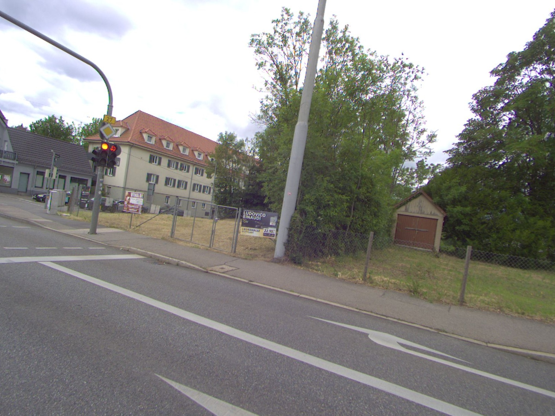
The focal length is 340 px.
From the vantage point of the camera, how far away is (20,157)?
3667cm

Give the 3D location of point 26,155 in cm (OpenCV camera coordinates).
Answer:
(-2854, -578, 3776)

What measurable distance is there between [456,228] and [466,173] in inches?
139

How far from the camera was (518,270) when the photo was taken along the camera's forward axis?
743 inches

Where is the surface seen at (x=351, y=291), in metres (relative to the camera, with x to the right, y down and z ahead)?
(1.73, 1.89, 8.09)

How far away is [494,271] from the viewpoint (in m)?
16.4

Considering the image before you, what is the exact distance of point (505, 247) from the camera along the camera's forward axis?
2063cm

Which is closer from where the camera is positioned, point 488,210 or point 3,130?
point 488,210

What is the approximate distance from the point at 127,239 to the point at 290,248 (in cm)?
590

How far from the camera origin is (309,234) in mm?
11071

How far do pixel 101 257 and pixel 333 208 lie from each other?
7.16m

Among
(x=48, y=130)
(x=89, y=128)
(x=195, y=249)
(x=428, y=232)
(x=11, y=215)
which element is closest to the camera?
(x=195, y=249)

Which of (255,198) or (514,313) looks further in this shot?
(255,198)

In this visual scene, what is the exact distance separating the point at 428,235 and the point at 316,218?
47.8ft

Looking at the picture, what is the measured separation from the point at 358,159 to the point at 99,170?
137 ft

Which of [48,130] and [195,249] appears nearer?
[195,249]

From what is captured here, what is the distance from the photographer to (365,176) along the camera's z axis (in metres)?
13.4

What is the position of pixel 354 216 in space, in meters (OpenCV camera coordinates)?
(3.06, 0.32, 13.87)

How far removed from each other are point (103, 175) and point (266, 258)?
156 feet

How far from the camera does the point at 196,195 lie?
62.2 metres

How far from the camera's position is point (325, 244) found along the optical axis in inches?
483

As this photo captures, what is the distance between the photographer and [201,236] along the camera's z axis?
15075 mm

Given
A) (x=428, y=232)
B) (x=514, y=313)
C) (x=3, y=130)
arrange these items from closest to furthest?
1. (x=514, y=313)
2. (x=428, y=232)
3. (x=3, y=130)
